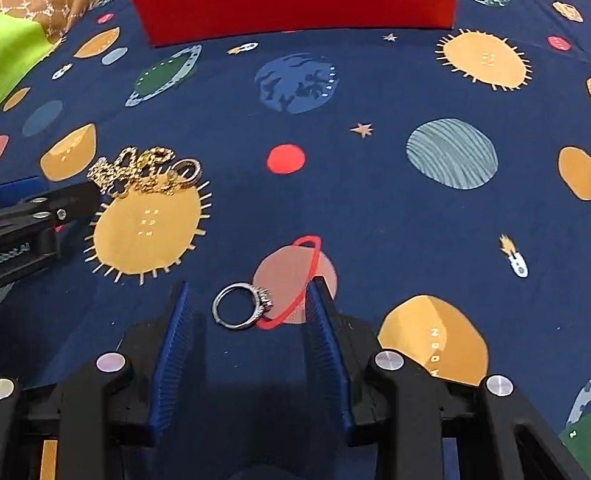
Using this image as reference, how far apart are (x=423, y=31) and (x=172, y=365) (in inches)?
10.26

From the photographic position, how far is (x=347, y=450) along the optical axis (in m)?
0.121

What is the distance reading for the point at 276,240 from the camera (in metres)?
0.166

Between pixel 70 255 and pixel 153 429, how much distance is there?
0.470ft

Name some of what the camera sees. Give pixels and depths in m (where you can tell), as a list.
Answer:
- silver stone ring [243,305]
- red tray [296,2]: 0.223 m

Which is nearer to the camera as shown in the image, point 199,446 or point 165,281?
point 199,446

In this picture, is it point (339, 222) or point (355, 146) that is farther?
point (355, 146)

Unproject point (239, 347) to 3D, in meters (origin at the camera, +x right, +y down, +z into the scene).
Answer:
(-0.021, 0.043, 0.145)

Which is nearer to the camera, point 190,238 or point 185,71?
point 190,238

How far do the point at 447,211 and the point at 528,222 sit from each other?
4.2 cm

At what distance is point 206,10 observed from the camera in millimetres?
231

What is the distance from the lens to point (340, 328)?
0.315 feet

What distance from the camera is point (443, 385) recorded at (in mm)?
81

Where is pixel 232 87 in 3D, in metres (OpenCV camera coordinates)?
(-0.038, -0.096, 0.221)

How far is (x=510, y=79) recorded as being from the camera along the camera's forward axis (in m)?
0.200

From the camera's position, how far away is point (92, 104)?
23.6 centimetres

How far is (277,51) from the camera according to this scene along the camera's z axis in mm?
233

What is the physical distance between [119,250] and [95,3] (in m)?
0.402
